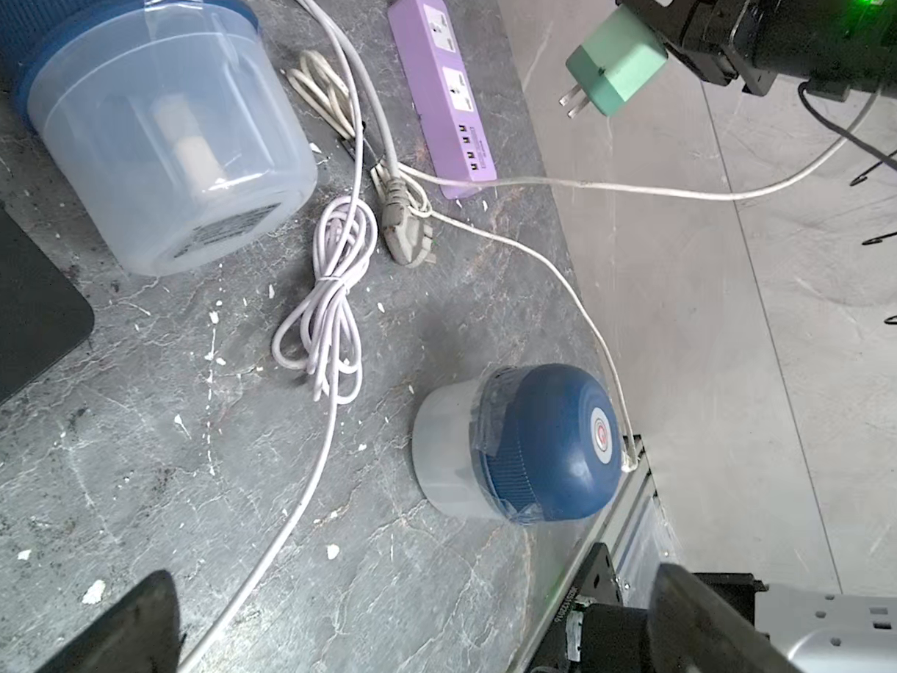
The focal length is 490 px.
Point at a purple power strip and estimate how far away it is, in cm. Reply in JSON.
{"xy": [420, 20], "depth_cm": 40.1}
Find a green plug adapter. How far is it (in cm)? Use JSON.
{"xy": [621, 54], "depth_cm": 28.4}
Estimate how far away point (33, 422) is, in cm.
17.6
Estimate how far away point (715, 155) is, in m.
0.568
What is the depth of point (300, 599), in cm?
24.2
